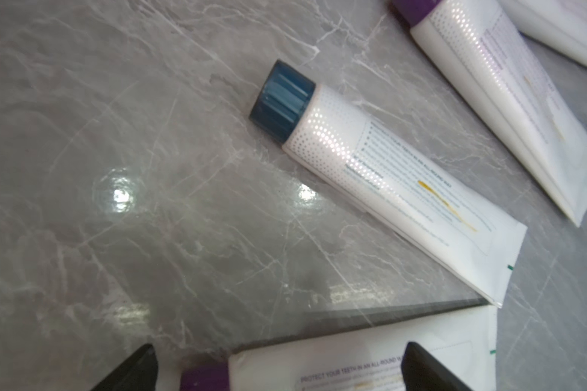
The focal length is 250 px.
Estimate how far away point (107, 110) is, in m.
0.112
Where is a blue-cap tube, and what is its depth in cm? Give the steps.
Location: (378, 179)
Opposite edges: (367, 212), (413, 148)
Apparent span = sqrt((413 - 367)**2 + (212 - 148)**2) = 79 px
Actual span ~ 3.4 cm
Depth = focal length * actual span / apparent span = 250 * 3.4 / 79 = 10.8 cm
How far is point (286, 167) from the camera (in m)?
0.126
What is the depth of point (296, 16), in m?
0.129
